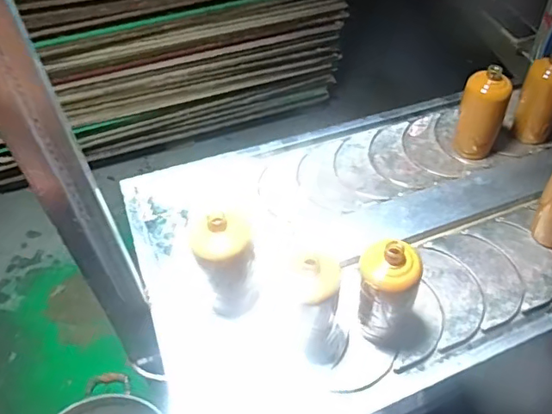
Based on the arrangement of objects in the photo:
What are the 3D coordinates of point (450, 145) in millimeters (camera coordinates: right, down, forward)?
(353, -125, 1023)

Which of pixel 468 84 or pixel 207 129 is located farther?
pixel 207 129

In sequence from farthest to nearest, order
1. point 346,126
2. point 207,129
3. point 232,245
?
point 207,129 → point 346,126 → point 232,245

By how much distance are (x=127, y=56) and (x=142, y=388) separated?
94.6 centimetres

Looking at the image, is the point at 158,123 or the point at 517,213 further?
the point at 158,123

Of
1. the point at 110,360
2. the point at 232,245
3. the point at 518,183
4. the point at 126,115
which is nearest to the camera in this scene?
the point at 232,245

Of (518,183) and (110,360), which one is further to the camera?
(110,360)

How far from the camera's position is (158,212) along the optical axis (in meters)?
0.96

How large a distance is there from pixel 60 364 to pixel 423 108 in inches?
45.38

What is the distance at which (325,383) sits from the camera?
109.4 cm

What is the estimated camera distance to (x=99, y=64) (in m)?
1.61

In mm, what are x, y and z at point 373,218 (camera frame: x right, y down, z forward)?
(174, 19, 916)

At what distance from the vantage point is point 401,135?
104.0 centimetres

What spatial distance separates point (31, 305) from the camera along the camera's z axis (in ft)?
5.36

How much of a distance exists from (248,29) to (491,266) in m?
1.18

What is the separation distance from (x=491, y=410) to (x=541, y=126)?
2.388 feet

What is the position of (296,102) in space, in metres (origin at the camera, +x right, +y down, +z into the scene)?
(0.089, -0.404, 2.034)

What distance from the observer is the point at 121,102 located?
1.73m

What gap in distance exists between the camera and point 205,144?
79.52 inches

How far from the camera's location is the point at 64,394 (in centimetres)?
146.4

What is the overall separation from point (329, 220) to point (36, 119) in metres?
0.52

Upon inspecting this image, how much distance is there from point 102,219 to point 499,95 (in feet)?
2.23

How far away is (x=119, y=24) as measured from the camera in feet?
5.13
